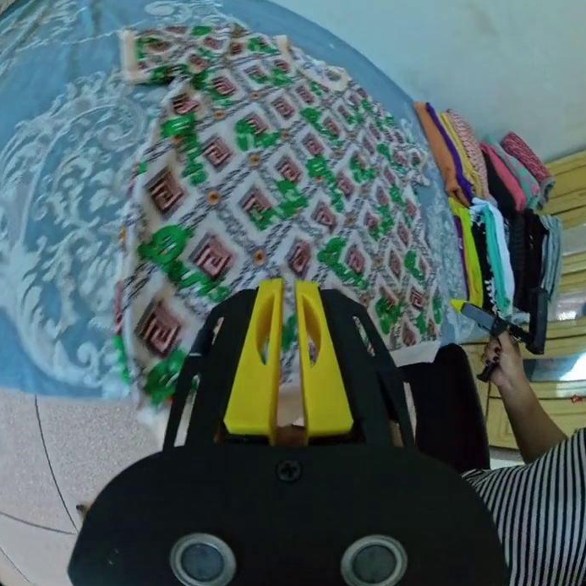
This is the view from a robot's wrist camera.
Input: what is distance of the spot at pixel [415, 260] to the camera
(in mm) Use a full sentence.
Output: The depth of the spot at pixel [415, 260] is 608 millimetres.
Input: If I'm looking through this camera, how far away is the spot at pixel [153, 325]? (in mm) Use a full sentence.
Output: Seen from the camera, the spot at pixel [153, 325] lies at a depth of 249 millimetres.
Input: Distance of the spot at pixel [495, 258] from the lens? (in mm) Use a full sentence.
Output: Relative to the camera, the spot at pixel [495, 258] sits at a depth of 770 millimetres.
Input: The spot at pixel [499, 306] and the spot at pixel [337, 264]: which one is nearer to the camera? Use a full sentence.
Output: Checking the spot at pixel [499, 306] against the spot at pixel [337, 264], the one with less depth is the spot at pixel [337, 264].
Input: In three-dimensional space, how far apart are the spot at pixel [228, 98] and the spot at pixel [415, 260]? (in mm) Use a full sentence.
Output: The spot at pixel [228, 98] and the spot at pixel [415, 260] sit about 601 millimetres from each other.
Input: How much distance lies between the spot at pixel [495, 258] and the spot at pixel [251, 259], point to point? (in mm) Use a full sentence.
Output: The 3D distance between the spot at pixel [495, 258] and the spot at pixel [251, 259] comes to 1003 millimetres.
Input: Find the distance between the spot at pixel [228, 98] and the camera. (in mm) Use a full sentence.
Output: The spot at pixel [228, 98] has a depth from the camera of 361 millimetres.
